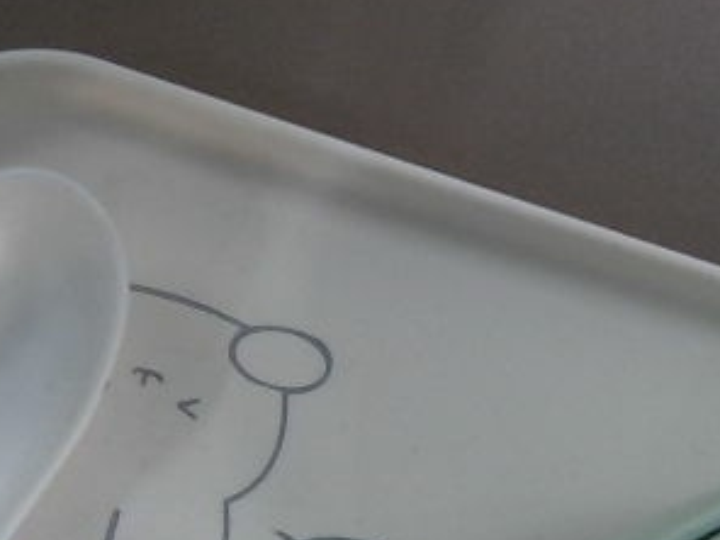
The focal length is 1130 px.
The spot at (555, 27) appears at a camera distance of 22.2 cm.
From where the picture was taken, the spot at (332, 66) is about 21.9 cm away.
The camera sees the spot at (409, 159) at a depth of 22.0 cm.
